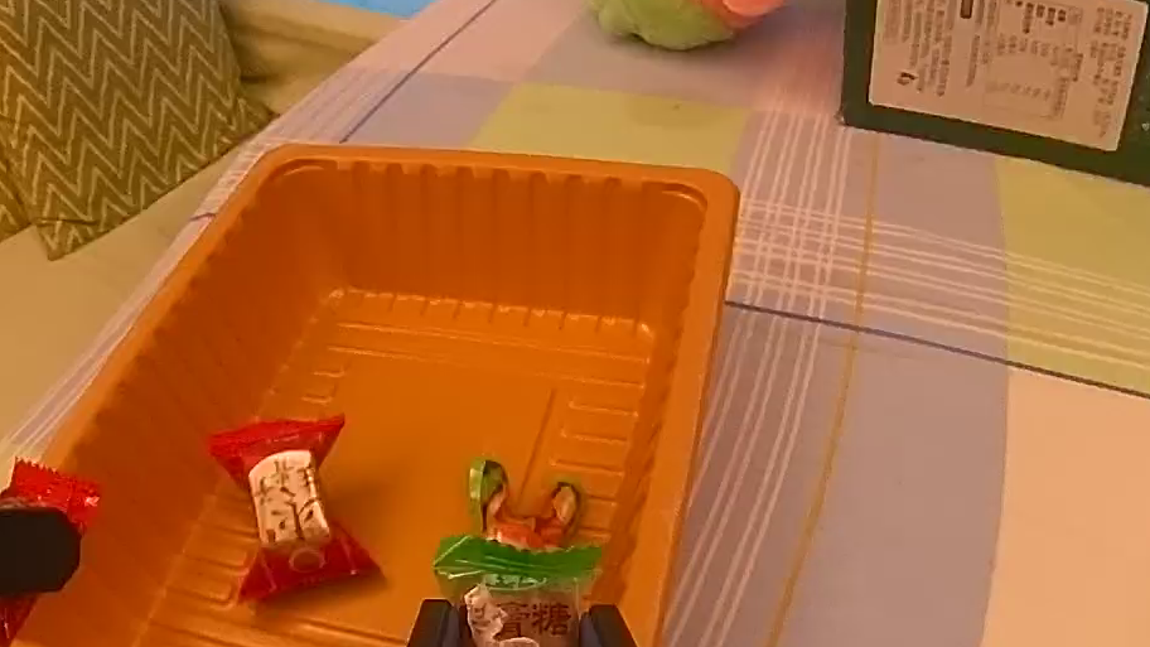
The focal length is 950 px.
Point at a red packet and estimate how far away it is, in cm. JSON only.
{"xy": [271, 459], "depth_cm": 31.8}
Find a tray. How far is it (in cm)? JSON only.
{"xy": [523, 310], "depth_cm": 41.9}
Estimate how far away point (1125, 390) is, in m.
0.350
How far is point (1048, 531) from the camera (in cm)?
31.0
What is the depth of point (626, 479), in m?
0.342
